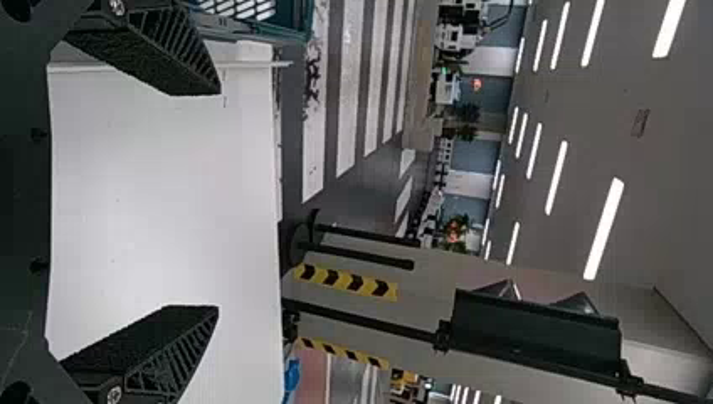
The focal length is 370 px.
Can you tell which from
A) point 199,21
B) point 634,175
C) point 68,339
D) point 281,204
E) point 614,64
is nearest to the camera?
point 199,21

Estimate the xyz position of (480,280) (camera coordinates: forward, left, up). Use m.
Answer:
(2.830, -0.959, -0.622)

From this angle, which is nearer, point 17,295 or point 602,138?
point 17,295

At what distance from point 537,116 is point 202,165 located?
9.166 metres

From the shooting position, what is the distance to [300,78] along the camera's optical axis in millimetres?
2387

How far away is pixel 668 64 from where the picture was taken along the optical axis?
3.129 meters

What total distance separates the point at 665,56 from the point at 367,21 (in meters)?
2.692

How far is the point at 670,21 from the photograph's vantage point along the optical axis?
320.2cm

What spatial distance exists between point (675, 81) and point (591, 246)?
1.888m

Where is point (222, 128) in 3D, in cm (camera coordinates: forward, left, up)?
(53.8, 19.8, 10.6)

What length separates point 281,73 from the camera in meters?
2.161

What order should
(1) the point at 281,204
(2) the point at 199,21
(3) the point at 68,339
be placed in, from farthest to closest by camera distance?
(1) the point at 281,204
(3) the point at 68,339
(2) the point at 199,21

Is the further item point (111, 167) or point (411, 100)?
point (411, 100)

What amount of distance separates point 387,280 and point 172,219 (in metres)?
2.406

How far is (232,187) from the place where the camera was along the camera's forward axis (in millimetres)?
585

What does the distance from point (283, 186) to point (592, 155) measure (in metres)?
4.086

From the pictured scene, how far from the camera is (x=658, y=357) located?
85.13 inches

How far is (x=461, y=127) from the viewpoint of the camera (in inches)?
558.20

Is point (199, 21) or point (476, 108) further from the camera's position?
point (476, 108)

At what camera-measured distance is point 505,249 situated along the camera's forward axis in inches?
365.45

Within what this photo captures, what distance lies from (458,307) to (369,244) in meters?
1.715

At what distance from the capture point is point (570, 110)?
5.780 m

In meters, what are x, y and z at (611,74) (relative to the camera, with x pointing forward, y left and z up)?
(4.358, -3.071, 1.514)
